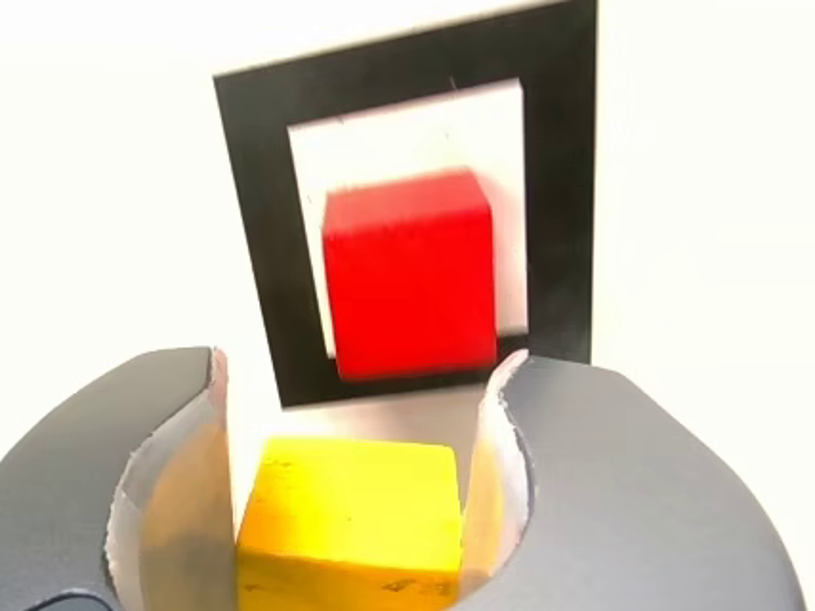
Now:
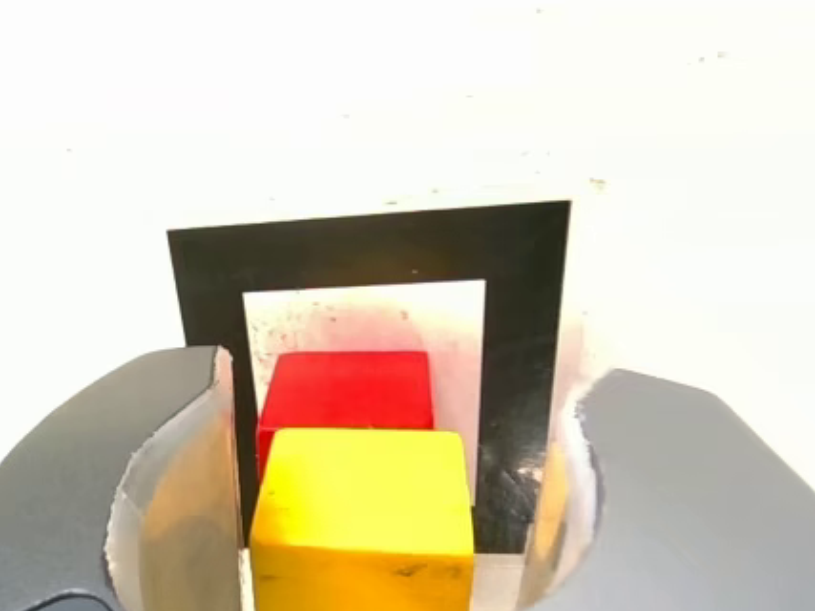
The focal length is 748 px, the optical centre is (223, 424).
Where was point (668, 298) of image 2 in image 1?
[701, 80]
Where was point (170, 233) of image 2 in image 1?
[216, 79]
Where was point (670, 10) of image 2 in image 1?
out of view
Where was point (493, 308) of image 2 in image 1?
[531, 114]
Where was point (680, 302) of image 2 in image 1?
[713, 82]
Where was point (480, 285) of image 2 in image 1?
[516, 92]
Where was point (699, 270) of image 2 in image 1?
[729, 44]
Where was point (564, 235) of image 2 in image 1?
[594, 28]
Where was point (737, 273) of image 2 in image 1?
[767, 43]
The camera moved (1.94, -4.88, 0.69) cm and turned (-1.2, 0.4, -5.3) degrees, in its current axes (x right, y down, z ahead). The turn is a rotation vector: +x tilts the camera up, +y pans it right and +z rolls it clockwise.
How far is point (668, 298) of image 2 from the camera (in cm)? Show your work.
Match in image 1: (701, 80)
Lens distortion: small
Corrected for the turn = (701, 80) rotated by (1.2, -0.4, 5.3) degrees = (729, 108)
Disparity in y = 108 - 298 = -190 px
Pixels from centre = 108 - 424 = -316 px
Depth = (focal length * move down - pixels from centre * move ahead) / disparity = (748 * (-4.88) - (-316) * 0.69) / (-190) = (-3650.24 - (-218.04)) / (-190) = -3432.2 / (-190) = 18.1 cm
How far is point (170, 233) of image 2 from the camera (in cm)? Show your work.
Match in image 1: (216, 79)
Lens distortion: small
Corrected for the turn = (216, 79) rotated by (1.2, -0.4, 5.3) degrees = (244, 60)
Disparity in y = 60 - 233 = -173 px
Pixels from centre = 60 - 424 = -364 px
Depth = (focal length * move down - pixels from centre * move ahead) / disparity = (748 * (-4.88) - (-364) * 0.69) / (-173) = (-3650.24 - (-251.16)) / (-173) = -3399.08 / (-173) = 19.6 cm
